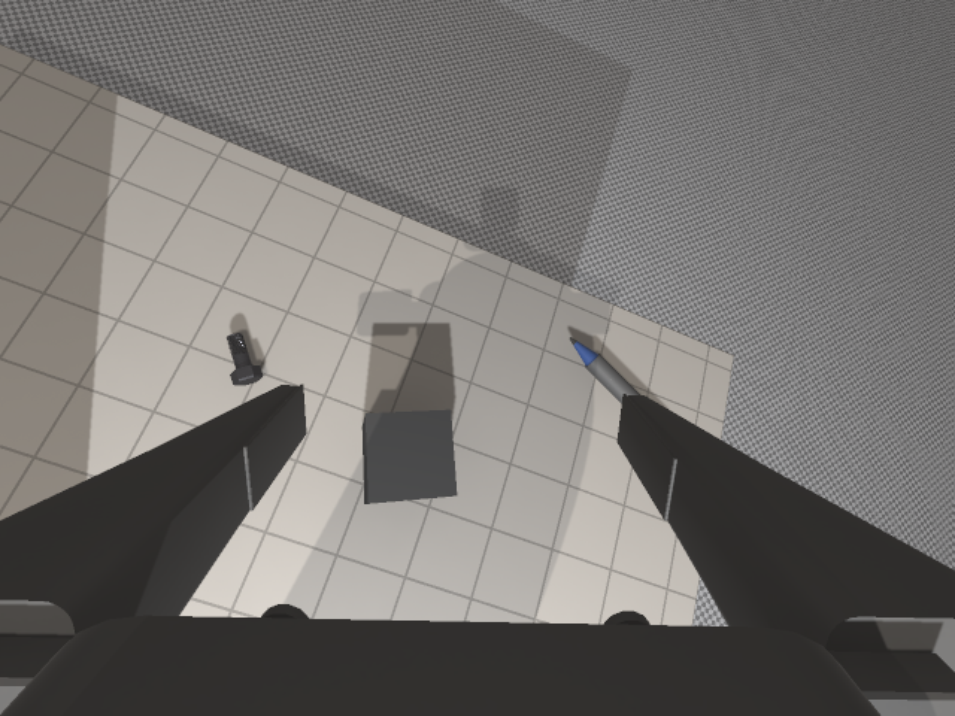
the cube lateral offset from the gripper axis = 3 centimetres left
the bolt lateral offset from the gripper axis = 14 centimetres left
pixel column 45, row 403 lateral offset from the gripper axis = 24 centimetres left
